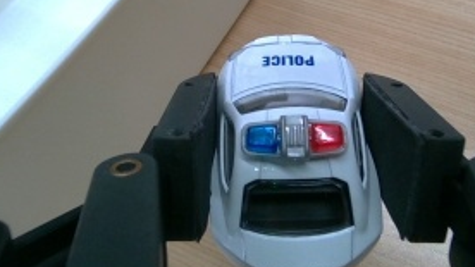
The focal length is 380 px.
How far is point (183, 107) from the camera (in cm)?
8.4
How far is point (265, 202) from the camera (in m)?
0.08
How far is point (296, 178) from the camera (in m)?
0.08
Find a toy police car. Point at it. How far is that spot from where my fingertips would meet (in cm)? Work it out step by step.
Where the fingertips would meet: at (287, 104), depth ≈ 11.2 cm
Toy police car: at (295, 198), depth ≈ 8.3 cm
Forward = object depth - fingertip depth = 8.3 - 11.2 = -2.9 cm
Right of the fingertips ≈ 0.0 cm
Down from the fingertips ≈ 1.9 cm
Distance = √(forward² + right² + down²) = √((-2.9)² + 0.0² + 1.9²) = 3.5 cm
